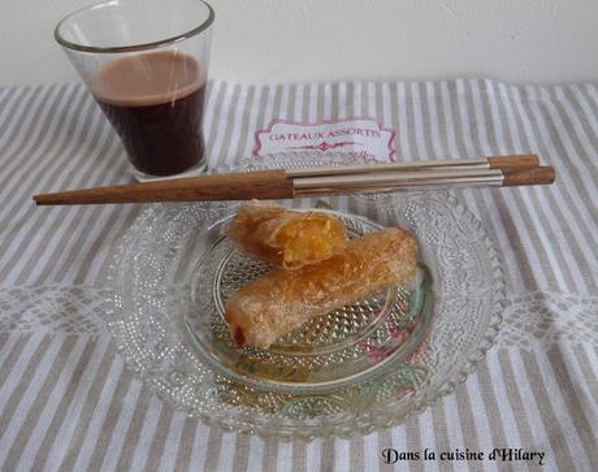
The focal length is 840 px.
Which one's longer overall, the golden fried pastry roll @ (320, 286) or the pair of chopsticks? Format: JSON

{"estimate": "pair of chopsticks"}

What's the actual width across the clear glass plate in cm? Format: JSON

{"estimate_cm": 15.8}

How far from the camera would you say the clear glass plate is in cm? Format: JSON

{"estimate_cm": 33.6}

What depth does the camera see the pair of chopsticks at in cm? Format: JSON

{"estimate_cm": 36.6}

